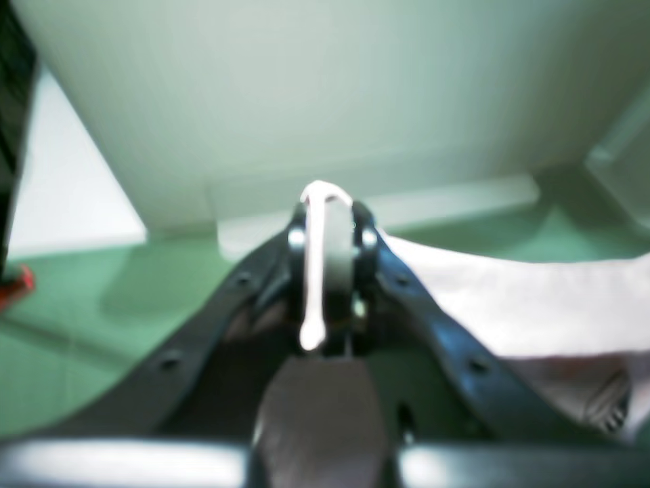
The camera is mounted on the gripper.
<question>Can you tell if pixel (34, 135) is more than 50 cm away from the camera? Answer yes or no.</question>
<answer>yes</answer>
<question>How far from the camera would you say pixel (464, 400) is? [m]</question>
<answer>0.057 m.</answer>
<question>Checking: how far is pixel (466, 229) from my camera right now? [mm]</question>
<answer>Close to 589 mm.</answer>
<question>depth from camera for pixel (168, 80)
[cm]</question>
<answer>The depth is 38.5 cm.</answer>
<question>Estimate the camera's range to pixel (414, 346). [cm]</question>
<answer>7.4 cm from the camera.</answer>
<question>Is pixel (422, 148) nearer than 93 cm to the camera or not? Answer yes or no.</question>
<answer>yes</answer>
